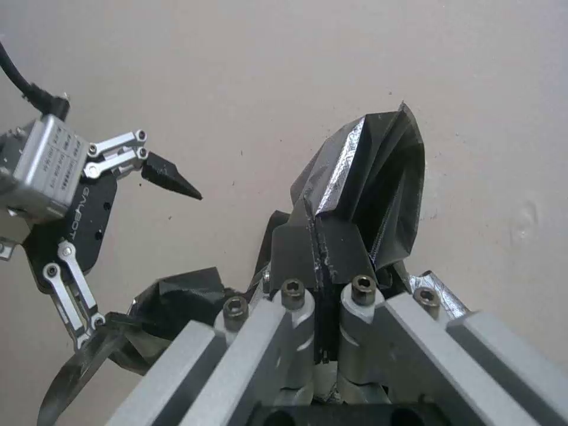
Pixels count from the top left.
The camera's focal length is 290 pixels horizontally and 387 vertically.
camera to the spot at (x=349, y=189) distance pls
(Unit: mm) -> Approximately 144mm
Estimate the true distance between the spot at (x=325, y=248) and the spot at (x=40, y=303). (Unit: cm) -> Approximately 90.1cm
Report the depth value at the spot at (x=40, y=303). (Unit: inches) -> Approximately 28.7in
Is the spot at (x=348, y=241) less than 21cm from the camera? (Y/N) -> Y
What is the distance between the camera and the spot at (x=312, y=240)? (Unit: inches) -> Approximately 5.0in
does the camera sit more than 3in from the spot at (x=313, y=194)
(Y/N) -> Y
